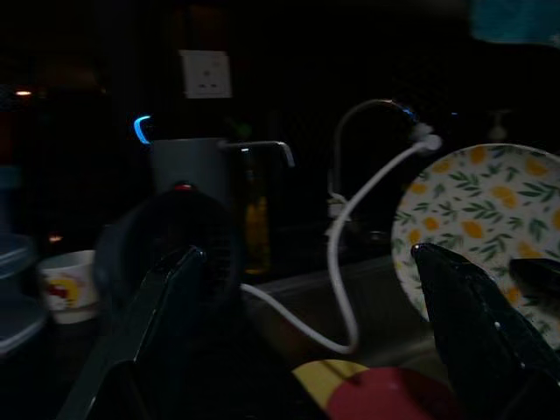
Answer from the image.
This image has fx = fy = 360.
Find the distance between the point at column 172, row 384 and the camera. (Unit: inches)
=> 3.1 in
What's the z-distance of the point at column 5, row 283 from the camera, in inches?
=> 16.3 in
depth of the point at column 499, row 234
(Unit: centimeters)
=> 27.2 cm
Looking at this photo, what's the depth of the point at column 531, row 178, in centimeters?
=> 26.2 cm
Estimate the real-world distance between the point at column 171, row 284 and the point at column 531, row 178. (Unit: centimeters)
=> 27.9 cm
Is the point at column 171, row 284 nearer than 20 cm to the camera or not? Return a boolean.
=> true
